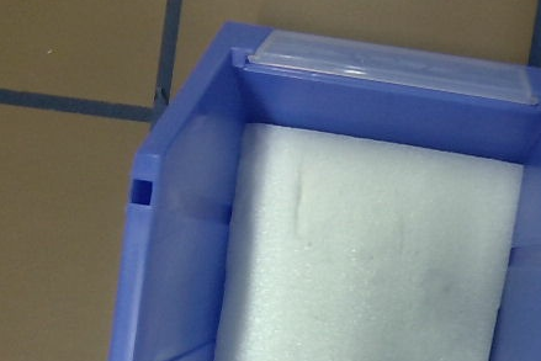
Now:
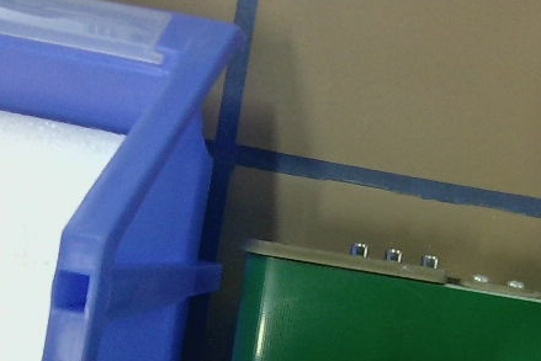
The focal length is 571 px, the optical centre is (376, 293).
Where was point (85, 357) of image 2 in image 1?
out of view
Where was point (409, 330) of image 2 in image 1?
out of view
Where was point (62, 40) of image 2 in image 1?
[463, 90]
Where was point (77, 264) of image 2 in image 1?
out of view
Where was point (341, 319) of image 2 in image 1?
out of view
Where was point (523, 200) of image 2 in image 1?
out of view
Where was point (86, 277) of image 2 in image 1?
out of view
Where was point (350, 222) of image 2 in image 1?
out of view
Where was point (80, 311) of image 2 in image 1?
out of view
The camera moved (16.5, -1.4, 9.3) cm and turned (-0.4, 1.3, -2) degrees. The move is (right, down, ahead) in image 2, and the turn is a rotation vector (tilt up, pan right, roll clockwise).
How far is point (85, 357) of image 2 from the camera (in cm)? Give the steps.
Same point in image 1: out of view, so can't triangulate
Depth by eye: about 15.4 cm
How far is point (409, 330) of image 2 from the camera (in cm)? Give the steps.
Same point in image 1: out of view, so can't triangulate
Depth by eye: about 22.1 cm
